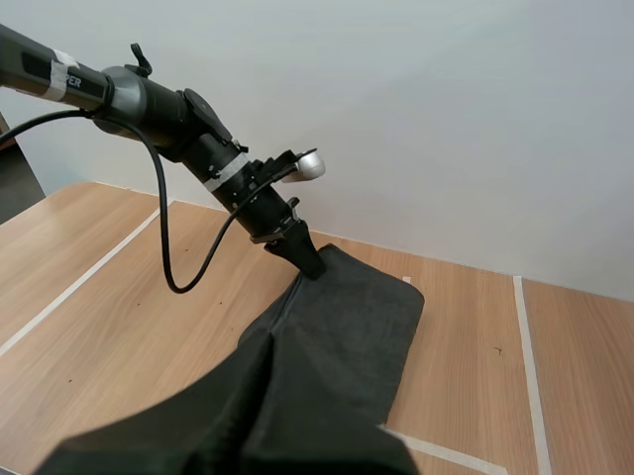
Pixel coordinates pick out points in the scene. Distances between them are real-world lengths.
The point at <538, 139> and the point at <368, 402>: distance? -> About 37.0 centimeters.
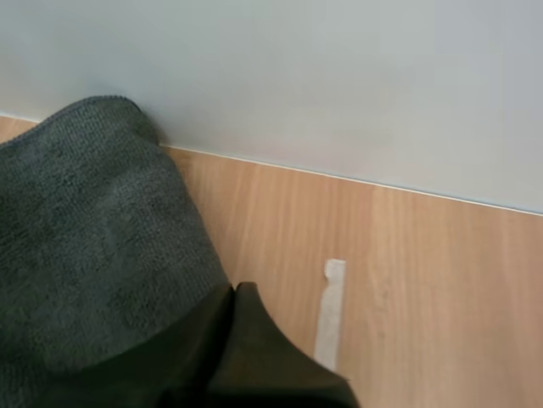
The point at <165, 88> and the point at <441, 188>: distance? -> About 17.9 centimeters.
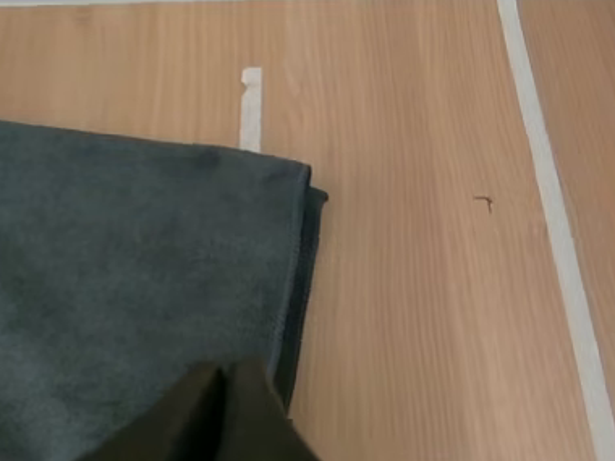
The point at <363, 20> and the point at <555, 38>: distance? -> About 13.4 centimeters.
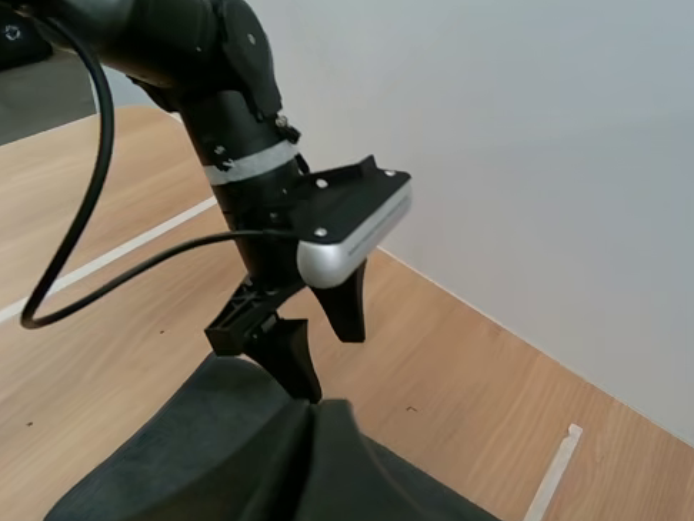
The point at <106, 261> and the point at <152, 341>: distance? -> About 10.9 centimeters.
